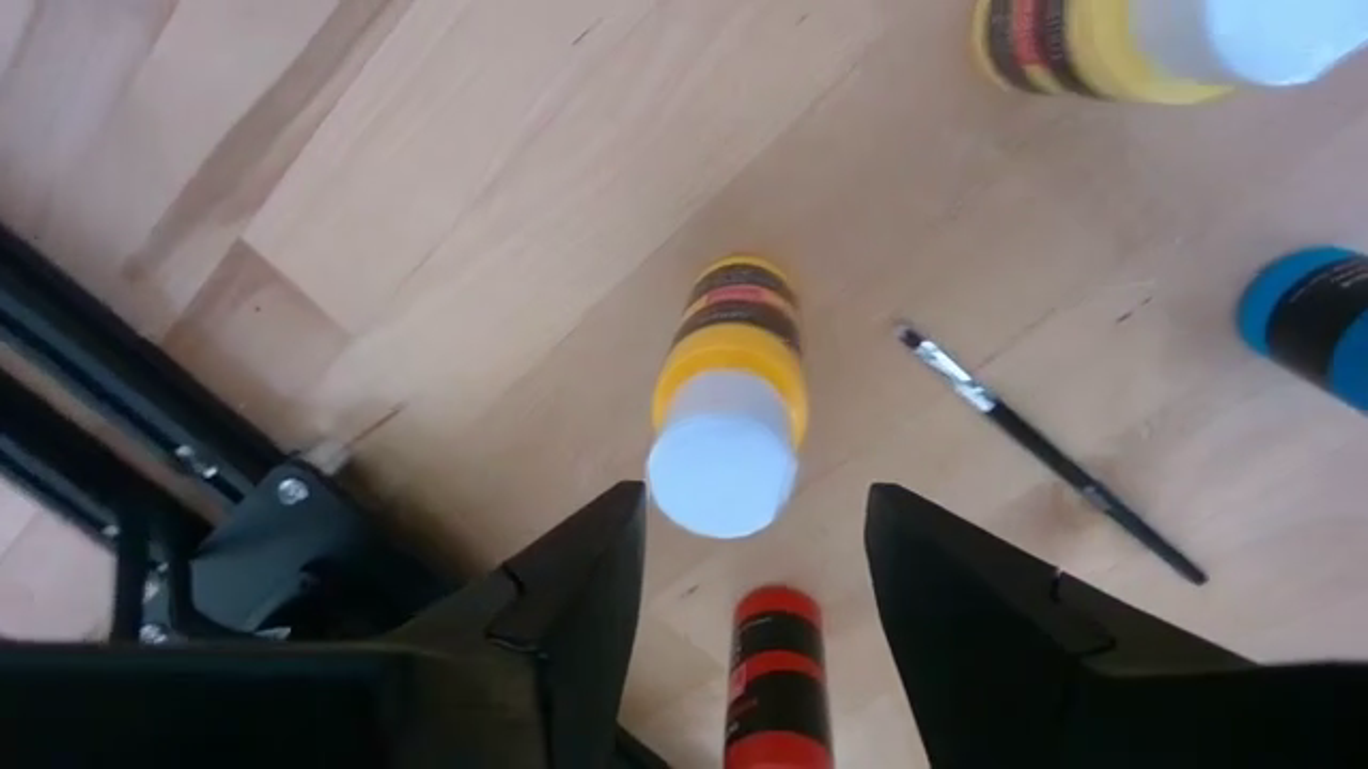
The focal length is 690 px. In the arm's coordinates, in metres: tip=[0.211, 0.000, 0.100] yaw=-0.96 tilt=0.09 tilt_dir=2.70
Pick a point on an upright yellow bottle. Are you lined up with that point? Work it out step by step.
Upright yellow bottle: pixel (729, 374)
Going straight down, the gripper lands at: (754, 464)
Gap right in the image ~ -0.005 m
Gap up in the image ~ 0.011 m
Image right, in the arm's axes = (cos(yaw), sin(yaw)) = (cos(-0.96), sin(-0.96)) = (0.574, -0.819)
Image up, in the arm's axes = (-sin(yaw), cos(yaw)) = (0.819, 0.574)
Move = gap right * image right + gap up * image up = -0.005 * (0.574, -0.819) + 0.011 * (0.819, 0.574) = (0.006, 0.010) m
Target = tip + move = (0.211, 0.000) + (0.006, 0.010) = (0.217, 0.010) m
Length of the move = sqrt(0.006**2 + 0.010**2) = 0.012 m
Lined up (within 0.02 m)? 0.012 < 0.02, so yes
